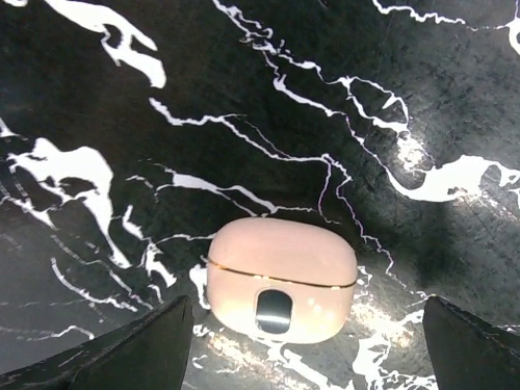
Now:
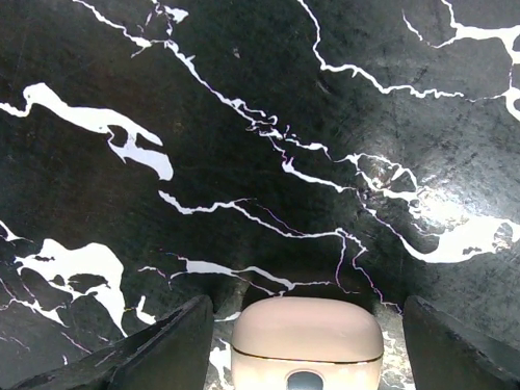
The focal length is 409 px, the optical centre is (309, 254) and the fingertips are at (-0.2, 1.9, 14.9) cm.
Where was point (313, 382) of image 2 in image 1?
[283, 301]
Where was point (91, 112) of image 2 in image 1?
[86, 8]
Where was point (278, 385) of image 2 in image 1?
[248, 300]
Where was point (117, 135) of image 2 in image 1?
[111, 35]
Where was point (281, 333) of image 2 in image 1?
[257, 250]
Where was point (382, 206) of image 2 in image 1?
[370, 135]
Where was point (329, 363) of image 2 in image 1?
[300, 284]
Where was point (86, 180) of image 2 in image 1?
[80, 80]
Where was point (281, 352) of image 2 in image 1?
[254, 268]
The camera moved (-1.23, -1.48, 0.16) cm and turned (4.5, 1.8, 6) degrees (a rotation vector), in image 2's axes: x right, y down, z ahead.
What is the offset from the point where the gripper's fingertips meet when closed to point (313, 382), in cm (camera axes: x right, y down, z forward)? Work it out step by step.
Match in image 1: (283, 301)
Lens distortion: small
Corrected for the turn = (283, 301) rotated by (-4.5, -1.8, -6) degrees = (277, 337)
Disparity in y = 337 - 382 = -45 px
Pixels from centre = 337 - 254 = 83 px
Depth = (focal length · move down - pixels from centre · move ahead) / disparity = (409 · (-1.48) - 83 · 0.16) / (-45) = (-605.32 - 13.28) / (-45) = -618.6 / (-45) = 13.7 cm
Right of the camera = (x - centre x) · depth / focal length = (313 - 309) · 13.7 / 409 = 0.1 cm
Down from the camera = (y - centre y) · depth / focal length = (382 - 254) · 13.7 / 409 = 4.3 cm
From the fingertips = (right, down, depth) - fingertips = (0.1, 4.3, 13.7) - (-0.2, 1.9, 14.9) = (0.3, 2.4, -1.2) cm
Between the fingers? maybe
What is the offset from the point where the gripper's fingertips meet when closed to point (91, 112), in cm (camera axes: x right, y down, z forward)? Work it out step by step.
Match in image 1: (86, 8)
Lens distortion: small
Corrected for the turn = (86, 8) rotated by (-4.5, -1.8, -6) degrees = (56, 70)
Disparity in y = 70 - 112 = -42 px
Pixels from centre = 70 - 254 = -184 px
Depth = (focal length · move down - pixels from centre · move ahead) / disparity = (409 · (-1.48) - (-184) · 0.16) / (-42) = (-605.32 - (-29.44)) / (-42) = -575.88 / (-42) = 13.7 cm
Right of the camera = (x - centre x) · depth / focal length = (91 - 309) · 13.7 / 409 = -7.3 cm
Down from the camera = (y - centre y) · depth / focal length = (112 - 254) · 13.7 / 409 = -4.8 cm
From the fingertips = (right, down, depth) - fingertips = (-7.3, -4.8, 13.7) - (-0.2, 1.9, 14.9) = (-7.1, -6.7, -1.2) cm
Between the fingers? no
